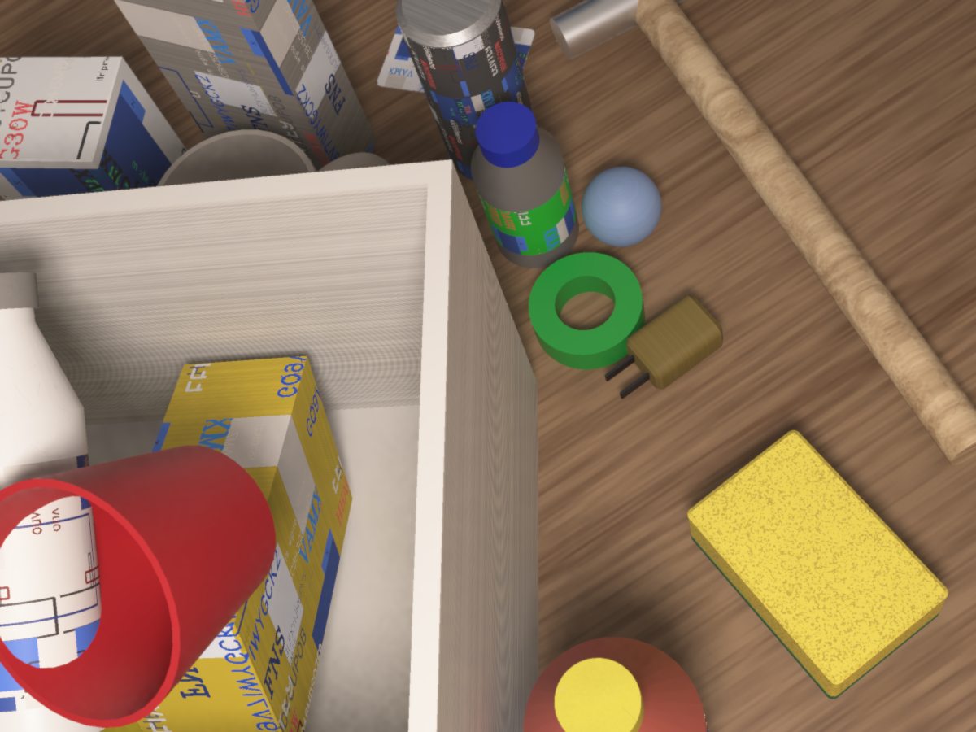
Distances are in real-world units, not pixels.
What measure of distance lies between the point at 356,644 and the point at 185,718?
12.2 centimetres

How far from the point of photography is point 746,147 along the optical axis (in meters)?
0.73

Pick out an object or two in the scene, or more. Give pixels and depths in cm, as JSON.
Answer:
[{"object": "sponge", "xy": [816, 564], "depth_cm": 61.6}, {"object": "can", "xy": [462, 65], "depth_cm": 67.2}]

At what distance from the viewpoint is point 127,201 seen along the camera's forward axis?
0.54m

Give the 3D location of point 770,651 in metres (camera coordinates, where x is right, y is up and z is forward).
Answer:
(0.133, -0.135, 0.642)

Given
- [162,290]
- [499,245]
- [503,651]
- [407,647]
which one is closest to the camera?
[503,651]

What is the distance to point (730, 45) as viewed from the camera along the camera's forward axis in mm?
784

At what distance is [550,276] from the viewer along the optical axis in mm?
723

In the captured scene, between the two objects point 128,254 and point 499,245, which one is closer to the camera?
point 128,254

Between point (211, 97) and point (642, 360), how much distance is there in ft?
0.89

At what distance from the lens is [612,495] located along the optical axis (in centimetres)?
68.7

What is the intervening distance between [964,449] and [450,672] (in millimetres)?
304

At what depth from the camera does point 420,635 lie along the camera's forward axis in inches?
17.66

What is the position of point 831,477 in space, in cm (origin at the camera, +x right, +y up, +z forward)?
(15.9, -5.2, 63.1)

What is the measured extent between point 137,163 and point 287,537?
240 mm

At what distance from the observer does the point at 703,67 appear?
0.75m

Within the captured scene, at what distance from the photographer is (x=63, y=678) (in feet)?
1.60
